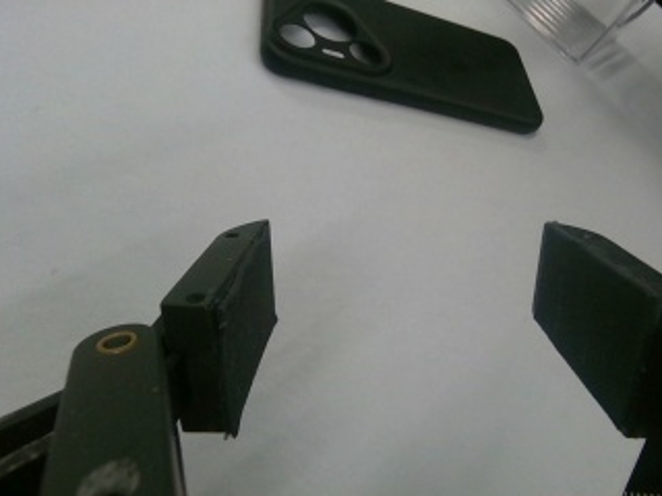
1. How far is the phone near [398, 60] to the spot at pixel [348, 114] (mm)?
46 millimetres
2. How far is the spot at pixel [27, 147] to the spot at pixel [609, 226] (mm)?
274 millimetres
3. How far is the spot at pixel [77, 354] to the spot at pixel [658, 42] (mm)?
509 millimetres
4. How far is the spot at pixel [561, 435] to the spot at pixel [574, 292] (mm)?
109 millimetres
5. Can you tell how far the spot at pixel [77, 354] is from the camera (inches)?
2.7 inches
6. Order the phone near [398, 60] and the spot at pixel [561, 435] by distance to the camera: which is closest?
the spot at pixel [561, 435]
